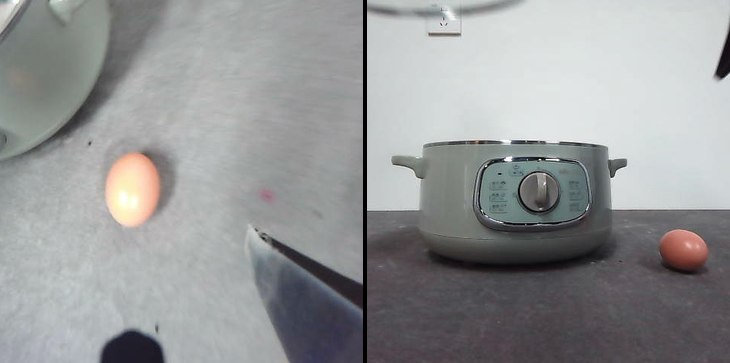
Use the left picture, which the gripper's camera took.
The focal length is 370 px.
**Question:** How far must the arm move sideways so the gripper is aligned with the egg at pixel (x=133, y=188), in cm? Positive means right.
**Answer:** 0.5

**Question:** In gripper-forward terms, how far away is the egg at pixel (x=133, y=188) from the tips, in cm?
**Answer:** 14.1

